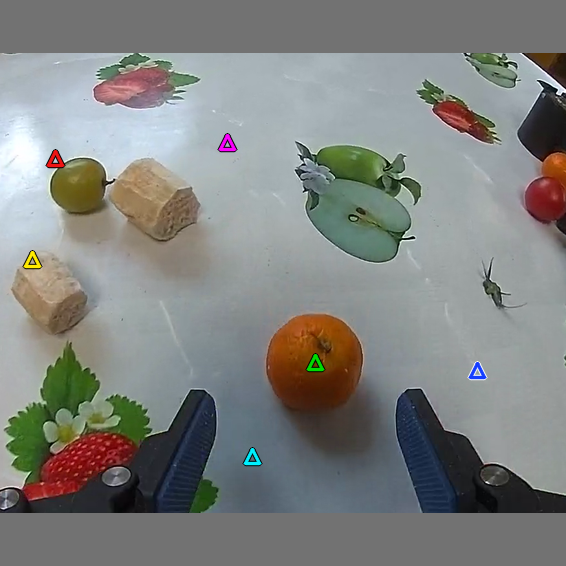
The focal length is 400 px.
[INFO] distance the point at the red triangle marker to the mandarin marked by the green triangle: 18.2 centimetres
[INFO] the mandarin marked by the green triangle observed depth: 12.5 centimetres
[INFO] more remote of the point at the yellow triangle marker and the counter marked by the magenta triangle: The counter marked by the magenta triangle
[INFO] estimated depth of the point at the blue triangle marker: 16.5 centimetres
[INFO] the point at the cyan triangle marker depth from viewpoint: 13.1 centimetres
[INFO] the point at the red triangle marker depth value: 19.2 centimetres
